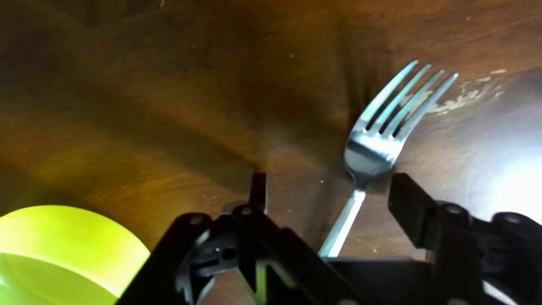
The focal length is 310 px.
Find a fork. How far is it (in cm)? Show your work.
Position in the image: (375, 142)
Edges: (348, 137), (392, 167)
Apparent size = sqrt((392 - 348)^2 + (167 - 137)^2) = 53 px
True size: about 2.7 cm
Distance = focal length * true size / apparent size = 310 * 2.7 / 53 = 15.8 cm
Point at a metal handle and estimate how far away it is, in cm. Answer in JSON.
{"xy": [335, 238], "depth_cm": 17.5}
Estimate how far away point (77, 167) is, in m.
0.16
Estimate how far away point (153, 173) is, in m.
0.16
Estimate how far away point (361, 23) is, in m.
0.13
